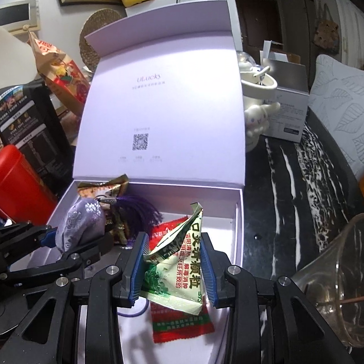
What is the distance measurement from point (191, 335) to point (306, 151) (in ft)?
1.11

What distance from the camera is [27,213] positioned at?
175 millimetres

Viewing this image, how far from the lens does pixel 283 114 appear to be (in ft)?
0.84

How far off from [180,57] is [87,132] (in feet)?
0.53

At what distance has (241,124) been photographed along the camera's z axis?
0.522 feet

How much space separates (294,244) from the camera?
0.532 feet

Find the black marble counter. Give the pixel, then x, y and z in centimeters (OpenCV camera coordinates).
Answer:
[289, 190], at (15.4, 1.1, 21.4)

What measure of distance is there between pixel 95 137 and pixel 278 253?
26.7cm

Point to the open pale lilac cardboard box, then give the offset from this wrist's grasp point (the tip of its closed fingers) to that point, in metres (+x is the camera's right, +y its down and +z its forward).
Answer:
(239, 221), offset (0.057, -0.009, 0.017)

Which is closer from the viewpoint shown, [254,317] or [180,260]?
[254,317]

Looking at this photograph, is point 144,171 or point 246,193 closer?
point 144,171

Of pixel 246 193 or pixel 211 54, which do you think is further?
pixel 246 193

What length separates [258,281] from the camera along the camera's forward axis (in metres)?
0.07

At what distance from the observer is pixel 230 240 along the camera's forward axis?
17.8cm

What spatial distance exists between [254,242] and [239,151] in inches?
4.03

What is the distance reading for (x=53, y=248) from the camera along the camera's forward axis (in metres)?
0.17

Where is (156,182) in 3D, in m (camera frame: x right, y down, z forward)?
(-0.027, 0.000, 0.178)

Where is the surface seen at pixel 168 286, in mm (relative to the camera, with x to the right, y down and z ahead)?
(-8, 64, 92)

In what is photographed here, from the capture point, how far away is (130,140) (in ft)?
0.61
